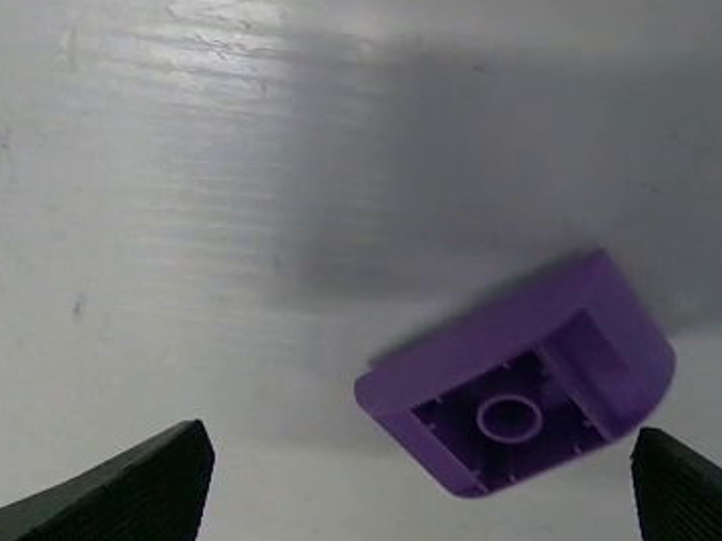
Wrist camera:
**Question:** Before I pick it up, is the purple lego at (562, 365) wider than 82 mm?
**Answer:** no

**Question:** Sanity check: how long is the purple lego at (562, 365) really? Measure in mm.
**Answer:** 58 mm

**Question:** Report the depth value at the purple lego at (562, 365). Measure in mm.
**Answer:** 148 mm

